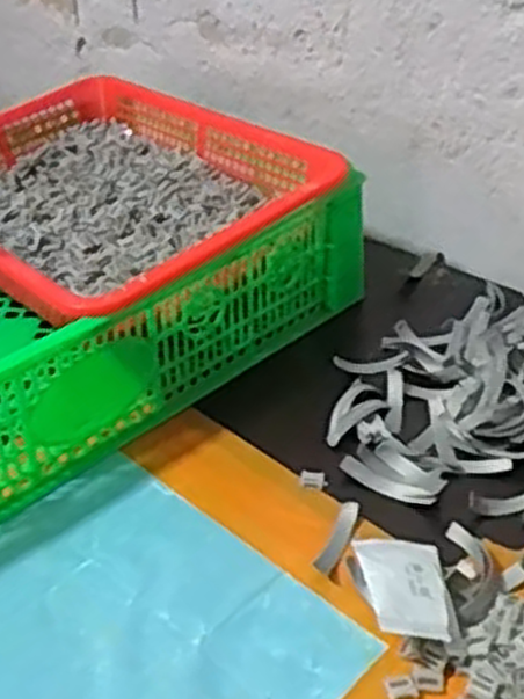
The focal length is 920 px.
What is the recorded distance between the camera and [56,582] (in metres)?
0.48

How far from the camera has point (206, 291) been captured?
567mm

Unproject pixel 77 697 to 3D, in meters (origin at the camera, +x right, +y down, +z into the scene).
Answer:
(-0.084, 0.156, 0.420)

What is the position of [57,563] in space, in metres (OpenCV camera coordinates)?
(-0.108, 0.112, 0.484)

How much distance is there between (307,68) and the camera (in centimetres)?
73.0

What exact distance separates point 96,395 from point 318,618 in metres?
0.18

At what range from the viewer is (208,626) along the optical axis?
451 millimetres

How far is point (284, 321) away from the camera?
64.5 cm

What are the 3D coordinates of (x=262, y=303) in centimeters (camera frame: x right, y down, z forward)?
(0.0, -3.1, 61.6)

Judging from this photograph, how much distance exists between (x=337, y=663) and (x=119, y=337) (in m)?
0.21

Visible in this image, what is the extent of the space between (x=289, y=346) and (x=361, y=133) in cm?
19.3

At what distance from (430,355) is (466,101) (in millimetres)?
183

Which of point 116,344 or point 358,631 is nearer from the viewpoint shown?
point 358,631

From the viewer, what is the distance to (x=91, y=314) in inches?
19.52

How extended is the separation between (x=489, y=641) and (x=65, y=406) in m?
0.25

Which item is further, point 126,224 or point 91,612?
point 126,224

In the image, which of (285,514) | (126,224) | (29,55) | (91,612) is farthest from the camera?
(29,55)

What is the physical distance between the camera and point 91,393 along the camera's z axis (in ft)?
1.74

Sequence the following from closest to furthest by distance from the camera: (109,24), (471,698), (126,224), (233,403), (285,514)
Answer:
(471,698)
(285,514)
(233,403)
(126,224)
(109,24)

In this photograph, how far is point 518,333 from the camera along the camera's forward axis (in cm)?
62.1

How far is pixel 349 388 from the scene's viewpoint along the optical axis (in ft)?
1.90

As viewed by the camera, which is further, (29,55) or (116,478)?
(29,55)
